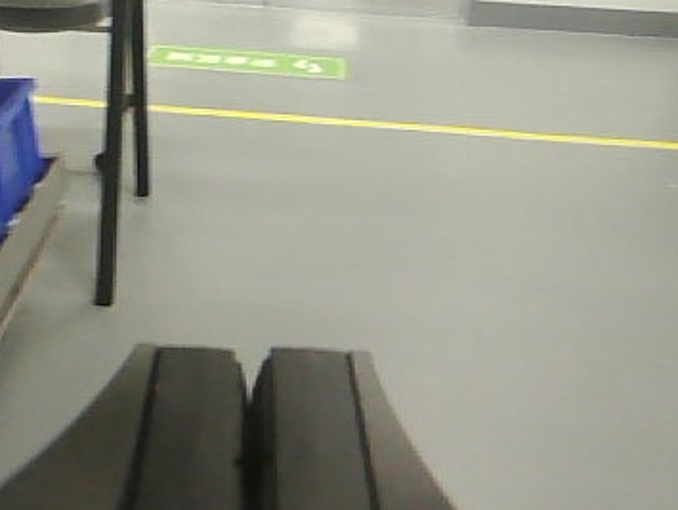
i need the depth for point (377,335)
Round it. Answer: Around 1.9 m.
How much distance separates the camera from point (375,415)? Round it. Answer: Around 0.1 m.
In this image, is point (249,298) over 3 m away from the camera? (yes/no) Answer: No.
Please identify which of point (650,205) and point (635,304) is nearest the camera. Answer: Point (635,304).
